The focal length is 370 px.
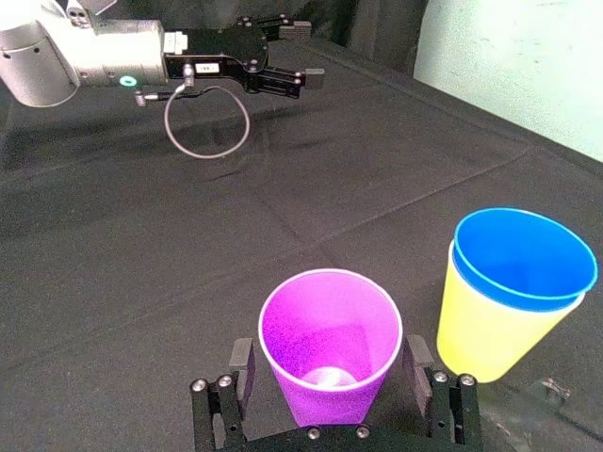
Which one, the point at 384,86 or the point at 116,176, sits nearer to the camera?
the point at 116,176

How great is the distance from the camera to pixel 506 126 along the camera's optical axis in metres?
0.469

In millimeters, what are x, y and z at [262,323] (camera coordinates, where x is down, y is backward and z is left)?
(42, -169, 20)

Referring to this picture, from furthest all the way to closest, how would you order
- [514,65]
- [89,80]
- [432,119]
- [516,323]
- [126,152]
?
1. [514,65]
2. [432,119]
3. [126,152]
4. [89,80]
5. [516,323]

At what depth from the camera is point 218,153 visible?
442mm

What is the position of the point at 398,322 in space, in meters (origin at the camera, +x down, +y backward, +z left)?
(0.041, -0.167, -0.042)

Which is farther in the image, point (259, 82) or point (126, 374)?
point (259, 82)

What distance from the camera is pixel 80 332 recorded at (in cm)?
26.1

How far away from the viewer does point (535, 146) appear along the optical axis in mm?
430

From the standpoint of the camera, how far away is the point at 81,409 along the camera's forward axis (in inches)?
8.67

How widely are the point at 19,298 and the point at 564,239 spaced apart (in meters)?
0.371

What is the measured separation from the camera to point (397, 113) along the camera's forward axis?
510 millimetres

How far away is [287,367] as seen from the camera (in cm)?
20.6

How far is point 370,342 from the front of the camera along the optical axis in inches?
7.77

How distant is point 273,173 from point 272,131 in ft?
0.326

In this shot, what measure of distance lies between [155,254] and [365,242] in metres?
0.180

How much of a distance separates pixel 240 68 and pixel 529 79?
2.038ft

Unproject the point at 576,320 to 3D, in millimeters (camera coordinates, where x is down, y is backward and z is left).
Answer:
(62, -255, -188)

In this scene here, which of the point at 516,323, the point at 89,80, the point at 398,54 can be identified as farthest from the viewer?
the point at 398,54

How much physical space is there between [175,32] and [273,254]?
23.1cm

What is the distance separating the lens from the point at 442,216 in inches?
13.54

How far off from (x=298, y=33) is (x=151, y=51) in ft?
0.496

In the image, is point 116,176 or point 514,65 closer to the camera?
point 116,176
